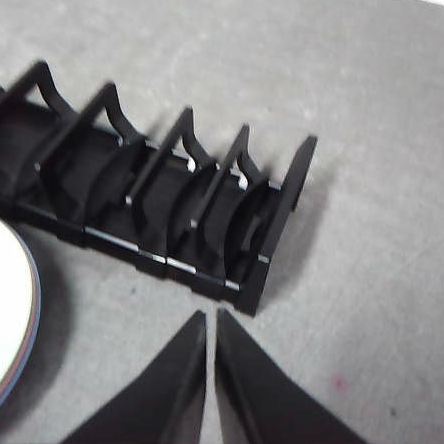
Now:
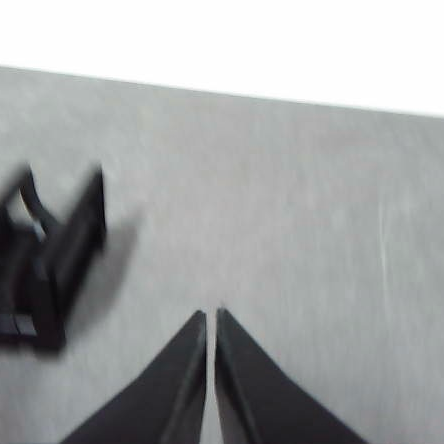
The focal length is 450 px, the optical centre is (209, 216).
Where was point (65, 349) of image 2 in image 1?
[258, 310]
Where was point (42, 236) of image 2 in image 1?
[245, 187]
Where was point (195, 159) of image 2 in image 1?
[399, 103]
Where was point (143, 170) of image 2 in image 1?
[340, 111]
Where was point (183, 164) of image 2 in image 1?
[385, 109]
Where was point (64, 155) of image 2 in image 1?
[261, 80]
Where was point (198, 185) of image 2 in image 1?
[399, 141]
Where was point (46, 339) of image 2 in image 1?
[248, 302]
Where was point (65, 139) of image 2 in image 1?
[262, 58]
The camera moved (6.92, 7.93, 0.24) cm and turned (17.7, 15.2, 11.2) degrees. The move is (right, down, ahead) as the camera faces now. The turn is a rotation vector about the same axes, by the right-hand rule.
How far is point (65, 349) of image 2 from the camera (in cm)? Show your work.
Same point in image 1: (258, 310)
Lens distortion: small
Corrected for the turn = (258, 310) rotated by (-17.7, -15.2, -11.2) degrees = (171, 470)
Parallax in y = 470 − 349 = 121 px
Pixels from centre = 470 − 216 = 254 px
Depth = (focal length × move down − pixels from centre × move ahead) ÷ parallax = (450 × 7.93 − 254 × 0.24) ÷ 121 = (3568.5 − 60.96) ÷ 121 = 3507.54 ÷ 121 = 29.0 cm
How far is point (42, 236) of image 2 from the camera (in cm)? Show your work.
Same point in image 1: (245, 187)
Lens distortion: small
Corrected for the turn = (245, 187) rotated by (-17.7, -15.2, -11.2) degrees = (131, 334)
Parallax in y = 334 − 236 = 98 px
Pixels from centre = 334 − 216 = 118 px
Depth = (focal length × move down − pixels from centre × move ahead) ÷ parallax = (450 × 7.93 − 118 × 0.24) ÷ 98 = (3568.5 − 28.32) ÷ 98 = 3540.18 ÷ 98 = 36.1 cm
